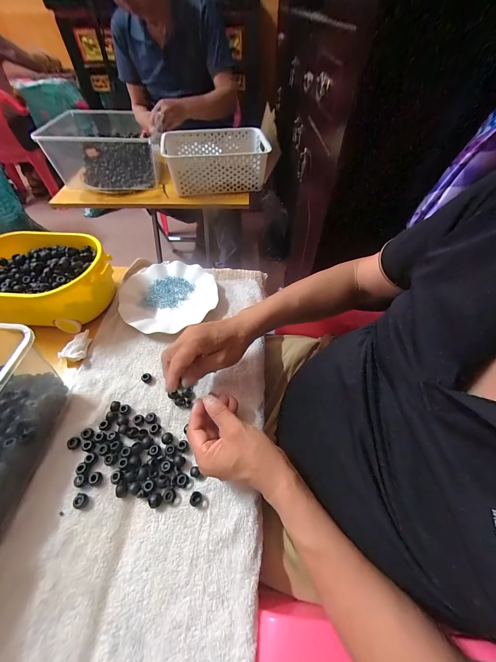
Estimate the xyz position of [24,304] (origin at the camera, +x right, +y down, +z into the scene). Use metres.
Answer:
(-0.352, -0.041, 0.398)

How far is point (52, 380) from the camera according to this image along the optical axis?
35.8 cm

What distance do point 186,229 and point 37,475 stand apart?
1.378 metres

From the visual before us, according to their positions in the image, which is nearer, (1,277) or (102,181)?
(1,277)

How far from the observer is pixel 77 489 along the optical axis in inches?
12.37

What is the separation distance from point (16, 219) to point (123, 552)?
164.4 centimetres

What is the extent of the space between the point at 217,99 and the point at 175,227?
60.8cm

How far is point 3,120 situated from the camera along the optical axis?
123.2cm

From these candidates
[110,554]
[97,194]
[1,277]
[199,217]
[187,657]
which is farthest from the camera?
[199,217]

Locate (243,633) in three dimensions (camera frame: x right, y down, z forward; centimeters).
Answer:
(-0.4, 29.4, 24.6)

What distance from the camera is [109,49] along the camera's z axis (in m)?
1.138

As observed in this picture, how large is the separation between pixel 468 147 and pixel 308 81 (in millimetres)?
657

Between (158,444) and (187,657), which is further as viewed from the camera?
(158,444)

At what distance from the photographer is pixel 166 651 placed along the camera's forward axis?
0.241 m

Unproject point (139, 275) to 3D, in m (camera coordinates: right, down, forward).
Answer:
(-0.223, -0.114, 0.519)

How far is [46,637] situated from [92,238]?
0.523 meters

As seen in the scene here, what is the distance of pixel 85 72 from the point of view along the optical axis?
1.331 meters

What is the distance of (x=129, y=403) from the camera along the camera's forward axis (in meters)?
0.384

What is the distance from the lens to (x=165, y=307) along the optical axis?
49.4 cm

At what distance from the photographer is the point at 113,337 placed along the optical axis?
457mm

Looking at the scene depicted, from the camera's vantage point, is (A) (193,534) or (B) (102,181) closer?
(A) (193,534)

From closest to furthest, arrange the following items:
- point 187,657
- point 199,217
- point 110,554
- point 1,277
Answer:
point 187,657, point 110,554, point 1,277, point 199,217

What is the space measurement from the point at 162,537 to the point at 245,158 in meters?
0.847
